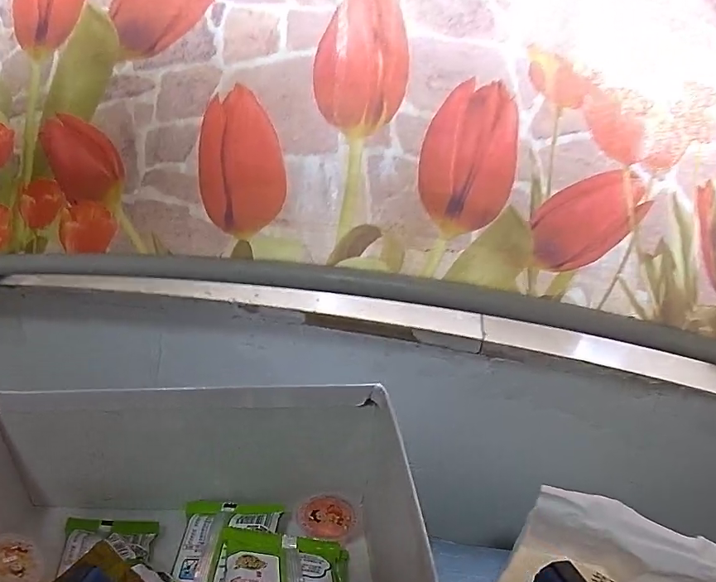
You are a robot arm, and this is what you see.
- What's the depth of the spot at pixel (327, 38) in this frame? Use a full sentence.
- The spot at pixel (327, 38) sits 11.2 inches from the camera.
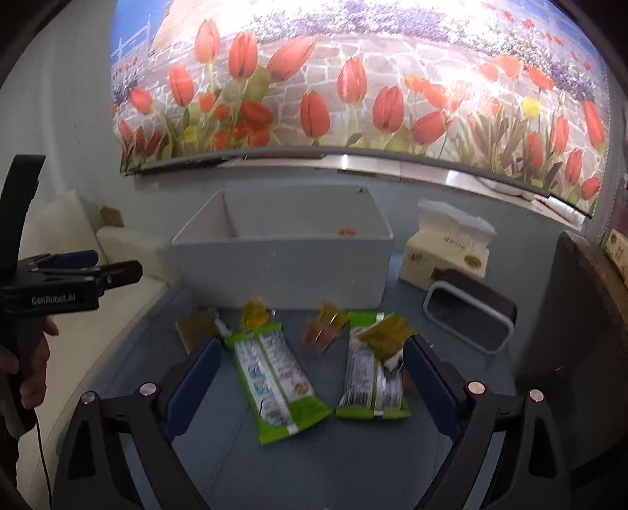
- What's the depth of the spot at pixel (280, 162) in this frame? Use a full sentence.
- The spot at pixel (280, 162) sits 21.5 inches from the camera.
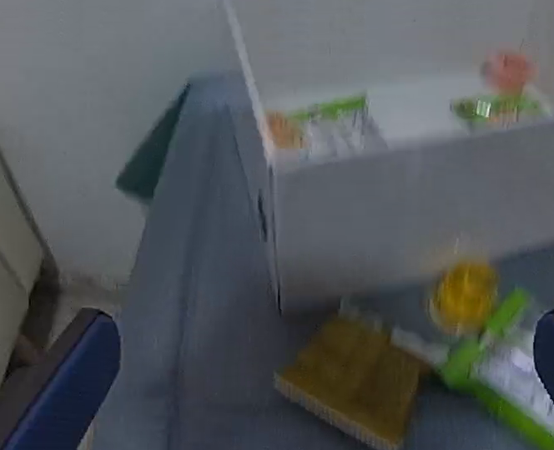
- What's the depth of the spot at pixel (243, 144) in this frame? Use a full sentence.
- The spot at pixel (243, 144) sits 14.3 inches from the camera.
